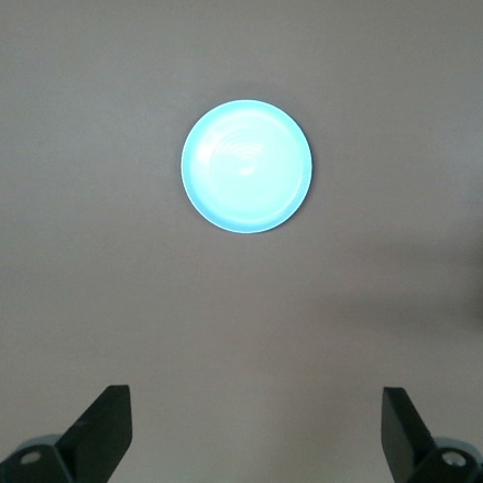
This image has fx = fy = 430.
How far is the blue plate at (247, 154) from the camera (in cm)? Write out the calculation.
Real size ≈ 18.4 cm
Edge pixels: (247, 100), (247, 232)
Apparent size = 232 − 100 = 132 px
Depth = focal length × real size ÷ apparent size = 430 × 18.4 ÷ 132 = 59.9 cm
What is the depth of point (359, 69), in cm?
59.0
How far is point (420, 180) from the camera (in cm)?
60.9
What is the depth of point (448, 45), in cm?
57.9
